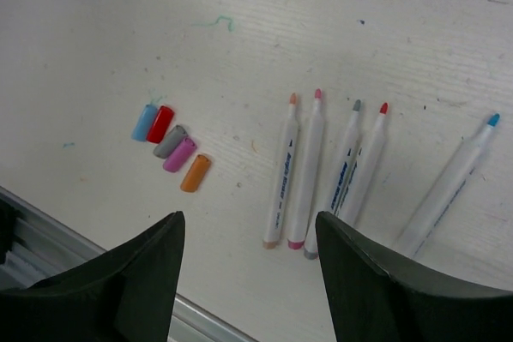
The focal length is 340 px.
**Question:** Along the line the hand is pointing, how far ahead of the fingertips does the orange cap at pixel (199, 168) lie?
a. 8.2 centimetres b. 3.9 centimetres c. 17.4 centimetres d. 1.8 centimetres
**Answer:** a

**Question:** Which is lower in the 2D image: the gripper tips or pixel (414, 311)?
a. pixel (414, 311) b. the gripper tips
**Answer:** a

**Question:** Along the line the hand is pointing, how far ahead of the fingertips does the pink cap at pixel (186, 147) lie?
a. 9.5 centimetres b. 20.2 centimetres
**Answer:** a

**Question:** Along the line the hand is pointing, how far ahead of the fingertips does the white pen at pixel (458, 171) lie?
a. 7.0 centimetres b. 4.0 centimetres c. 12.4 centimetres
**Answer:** b

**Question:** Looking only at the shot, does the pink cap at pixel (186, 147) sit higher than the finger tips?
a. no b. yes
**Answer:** b

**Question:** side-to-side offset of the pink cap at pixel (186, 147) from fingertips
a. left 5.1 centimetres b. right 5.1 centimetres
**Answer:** a

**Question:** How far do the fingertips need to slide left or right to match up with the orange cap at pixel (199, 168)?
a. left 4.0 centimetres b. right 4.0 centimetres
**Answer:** a

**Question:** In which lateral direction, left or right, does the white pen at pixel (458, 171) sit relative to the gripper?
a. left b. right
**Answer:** b

